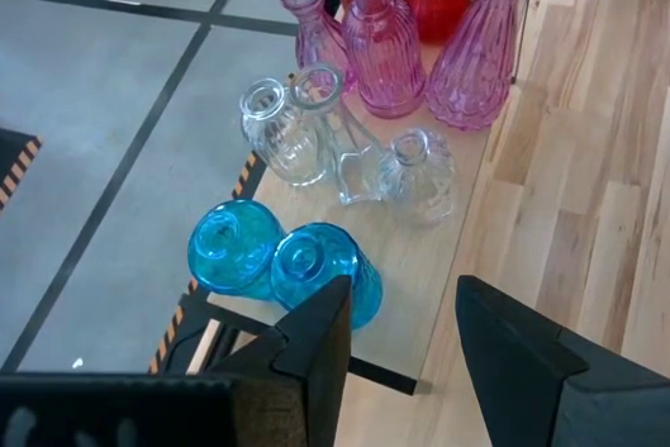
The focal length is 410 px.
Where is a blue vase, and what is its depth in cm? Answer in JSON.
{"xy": [238, 233], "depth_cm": 27.8}
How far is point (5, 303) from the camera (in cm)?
162.1
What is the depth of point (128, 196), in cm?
170.2
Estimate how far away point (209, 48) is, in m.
1.955
